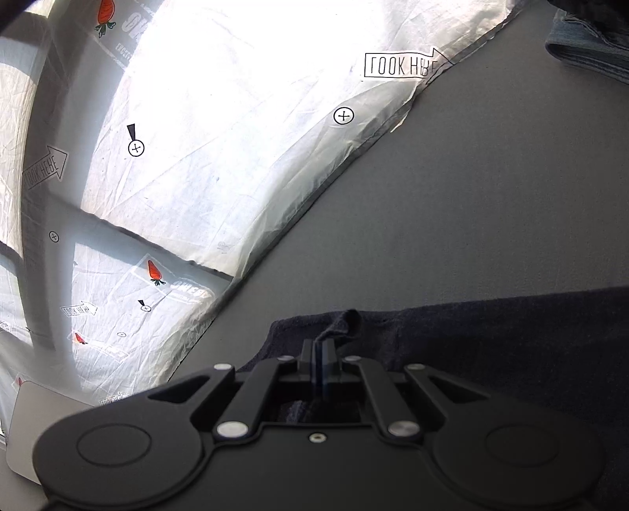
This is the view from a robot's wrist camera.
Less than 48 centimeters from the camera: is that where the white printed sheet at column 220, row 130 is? Yep
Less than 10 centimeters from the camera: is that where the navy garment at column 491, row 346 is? Nope
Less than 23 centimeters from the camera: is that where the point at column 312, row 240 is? Nope
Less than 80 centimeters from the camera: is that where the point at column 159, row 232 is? Yep
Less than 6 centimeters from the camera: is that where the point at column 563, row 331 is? Nope
